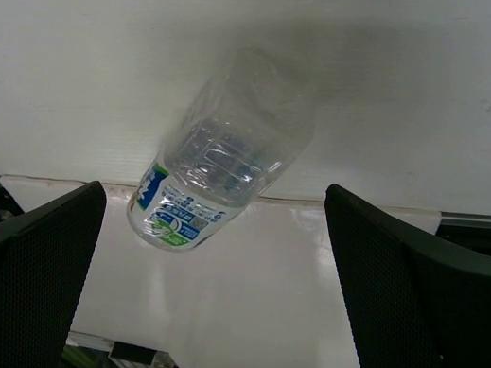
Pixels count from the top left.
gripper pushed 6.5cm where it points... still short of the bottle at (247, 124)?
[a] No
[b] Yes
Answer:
a
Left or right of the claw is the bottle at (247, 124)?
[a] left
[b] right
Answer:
b
